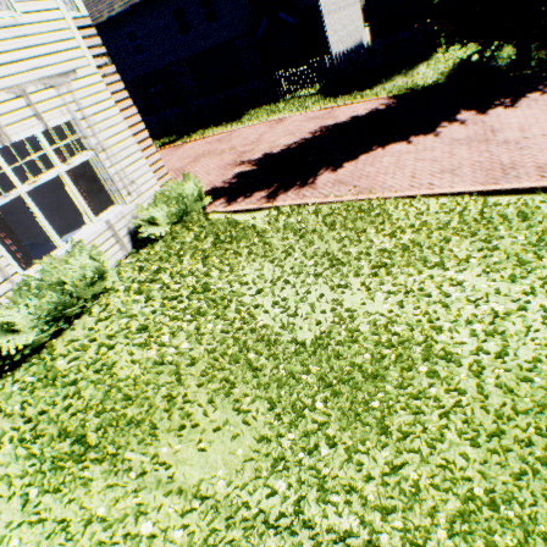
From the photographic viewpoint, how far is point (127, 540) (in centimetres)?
372

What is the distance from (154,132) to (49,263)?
72.5ft

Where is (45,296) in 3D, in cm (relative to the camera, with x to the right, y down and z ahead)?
(-378, 40, 680)

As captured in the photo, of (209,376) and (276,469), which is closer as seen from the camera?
(276,469)

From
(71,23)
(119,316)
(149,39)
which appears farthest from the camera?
(149,39)

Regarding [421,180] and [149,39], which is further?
[149,39]

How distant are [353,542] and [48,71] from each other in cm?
908

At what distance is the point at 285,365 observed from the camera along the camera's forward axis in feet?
16.8

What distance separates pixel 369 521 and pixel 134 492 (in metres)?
2.42

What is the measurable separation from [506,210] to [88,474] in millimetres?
7905

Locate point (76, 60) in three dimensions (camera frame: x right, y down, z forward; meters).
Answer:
(-3.93, -4.26, 8.39)

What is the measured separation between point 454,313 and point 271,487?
332 cm

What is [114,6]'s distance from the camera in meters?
26.6

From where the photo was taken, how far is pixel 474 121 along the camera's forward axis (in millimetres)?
11690

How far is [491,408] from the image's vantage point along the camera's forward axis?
12.9 ft

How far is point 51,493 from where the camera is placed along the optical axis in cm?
427

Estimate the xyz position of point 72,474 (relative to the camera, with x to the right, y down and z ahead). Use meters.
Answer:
(-2.21, 2.24, 4.38)

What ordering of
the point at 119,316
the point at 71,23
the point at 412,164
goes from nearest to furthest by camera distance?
the point at 119,316 < the point at 71,23 < the point at 412,164

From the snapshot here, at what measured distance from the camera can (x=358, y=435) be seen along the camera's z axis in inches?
161

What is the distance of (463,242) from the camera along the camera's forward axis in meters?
6.52

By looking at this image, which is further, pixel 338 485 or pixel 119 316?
pixel 119 316

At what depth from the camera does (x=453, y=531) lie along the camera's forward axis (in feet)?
9.99

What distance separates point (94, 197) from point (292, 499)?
7528 mm
